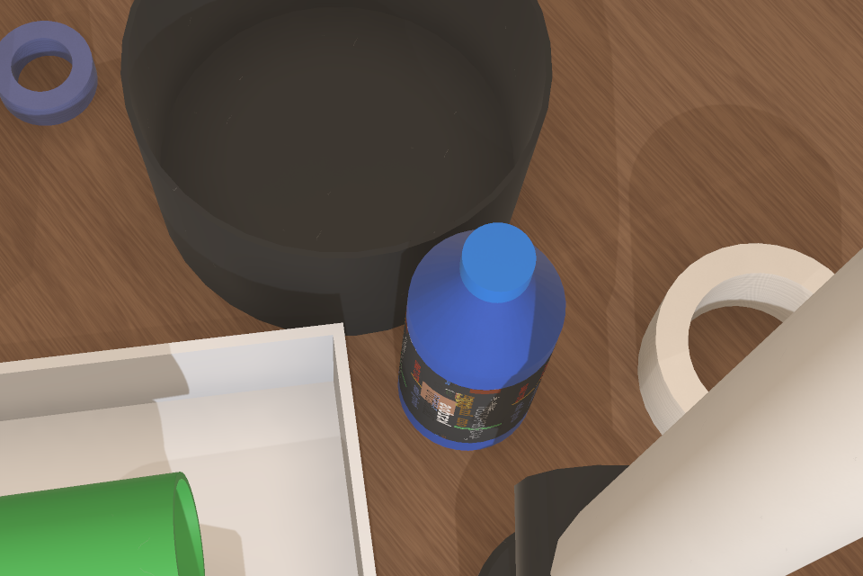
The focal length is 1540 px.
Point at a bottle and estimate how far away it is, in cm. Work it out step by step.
Position in the image: (478, 336)
Endpoints: (406, 307), (547, 363)
Size in pixels = sqrt((547 - 406)^2 + (363 - 307)^2) = 152 px
Physical size: about 6.6 cm
Distance from the camera = focal length * physical size / size in pixels = 1540 * 6.6 / 152 = 66.9 cm
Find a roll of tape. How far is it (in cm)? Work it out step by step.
Position in the image: (57, 98)
Endpoints: (48, 21), (48, 125)
Size in pixels = 125 - 21 = 104 px
Physical size: about 5.6 cm
Distance from the camera = focal length * physical size / size in pixels = 1540 * 5.6 / 104 = 82.9 cm
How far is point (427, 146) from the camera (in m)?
0.825
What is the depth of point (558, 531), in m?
0.602
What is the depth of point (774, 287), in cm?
77.6
